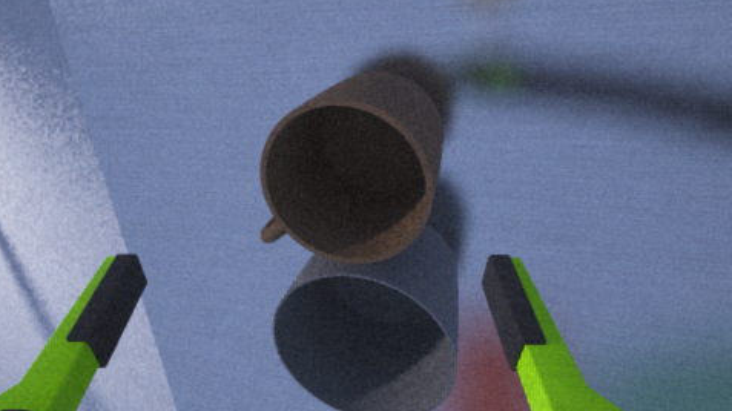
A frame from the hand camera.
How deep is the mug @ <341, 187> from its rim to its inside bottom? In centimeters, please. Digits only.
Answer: 8.6
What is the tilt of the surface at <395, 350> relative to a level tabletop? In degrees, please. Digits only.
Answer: 86
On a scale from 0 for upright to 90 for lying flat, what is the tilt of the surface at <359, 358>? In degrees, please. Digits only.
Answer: 3
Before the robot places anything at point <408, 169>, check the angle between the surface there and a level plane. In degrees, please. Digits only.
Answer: 0
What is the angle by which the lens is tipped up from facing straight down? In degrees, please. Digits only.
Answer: 30
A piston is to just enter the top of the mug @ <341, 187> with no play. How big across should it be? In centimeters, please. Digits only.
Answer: 8.6
